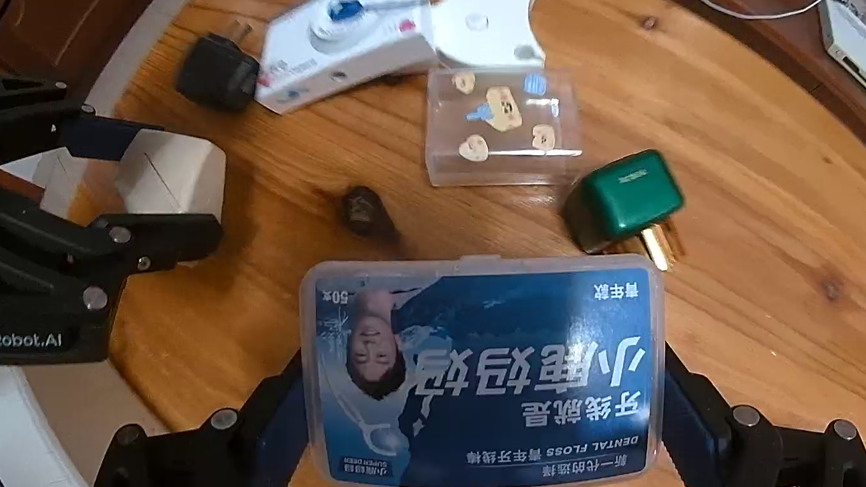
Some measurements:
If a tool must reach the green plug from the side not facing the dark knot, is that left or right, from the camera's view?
right

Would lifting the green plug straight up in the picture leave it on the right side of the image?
yes

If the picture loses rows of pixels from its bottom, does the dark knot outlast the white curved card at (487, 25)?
no

